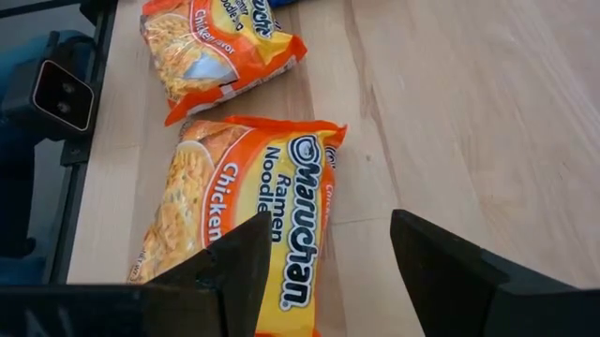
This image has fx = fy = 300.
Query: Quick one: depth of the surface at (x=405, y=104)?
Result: Approximately 21.9 cm.
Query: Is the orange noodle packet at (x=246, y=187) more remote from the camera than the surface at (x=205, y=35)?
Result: Nope.
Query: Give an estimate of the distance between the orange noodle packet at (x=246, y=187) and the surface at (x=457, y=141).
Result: I'd say 14.3 cm.
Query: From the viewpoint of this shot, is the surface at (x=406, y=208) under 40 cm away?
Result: Yep.
